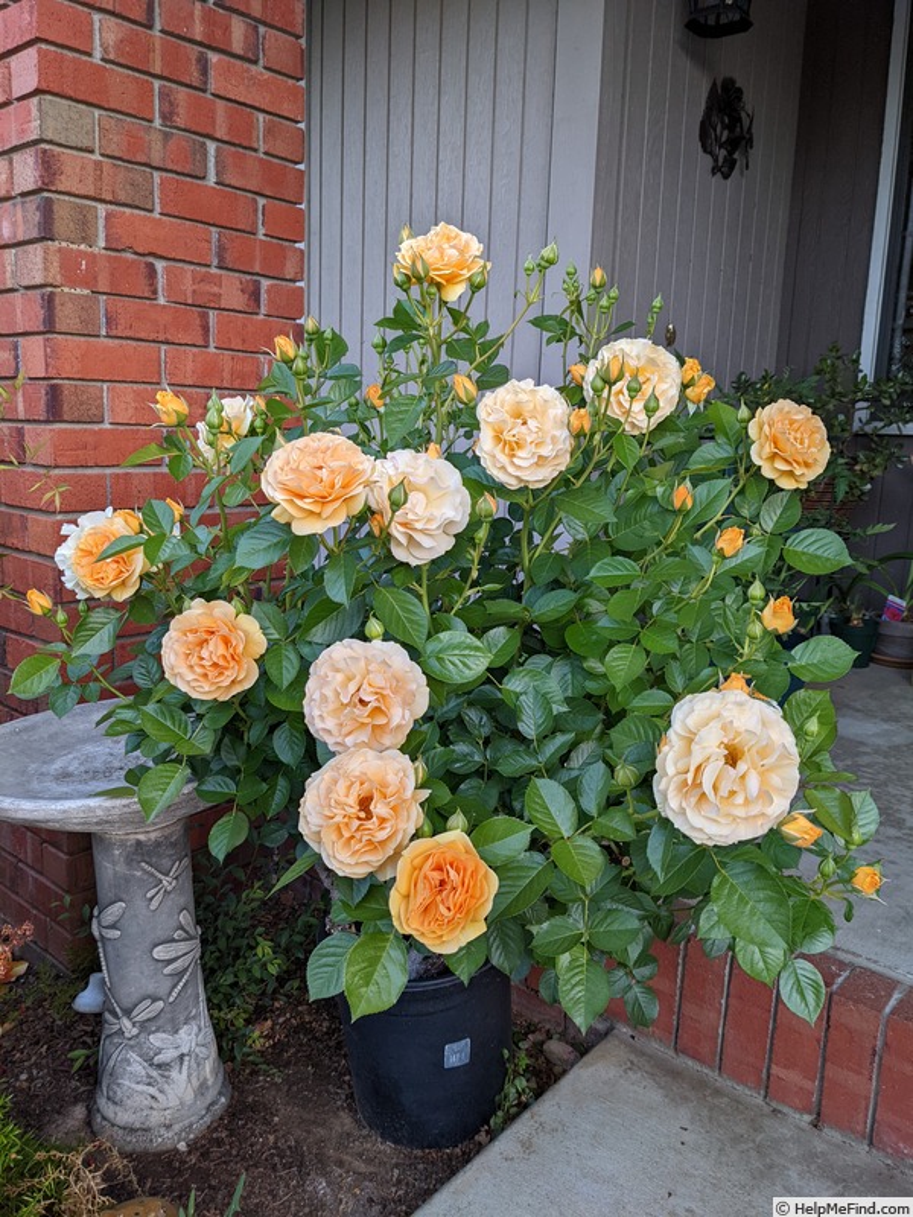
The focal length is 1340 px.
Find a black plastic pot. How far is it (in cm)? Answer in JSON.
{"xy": [432, 1059], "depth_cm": 164.4}
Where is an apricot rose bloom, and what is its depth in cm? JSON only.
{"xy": [726, 767], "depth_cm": 111.9}
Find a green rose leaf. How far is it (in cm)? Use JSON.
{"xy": [752, 905], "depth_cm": 116.5}
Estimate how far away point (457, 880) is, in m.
1.155
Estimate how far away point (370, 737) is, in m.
1.230
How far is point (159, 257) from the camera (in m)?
1.946
